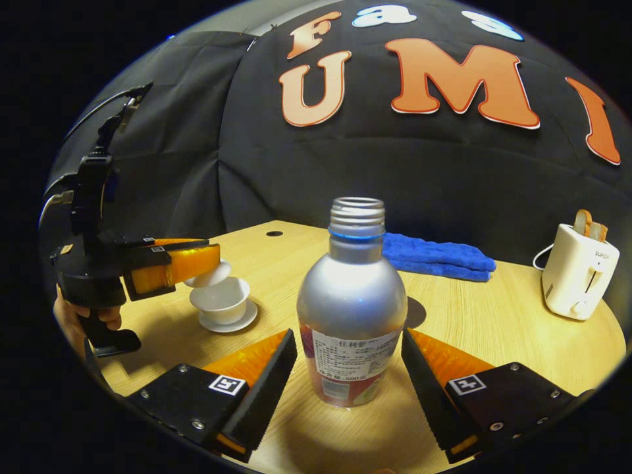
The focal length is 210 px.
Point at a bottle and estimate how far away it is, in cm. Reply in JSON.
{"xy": [353, 300], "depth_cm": 8.8}
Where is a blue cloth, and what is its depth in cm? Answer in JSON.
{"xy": [455, 261], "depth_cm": 37.6}
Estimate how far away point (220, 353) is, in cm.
18.2
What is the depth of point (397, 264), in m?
0.415
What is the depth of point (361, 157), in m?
0.485
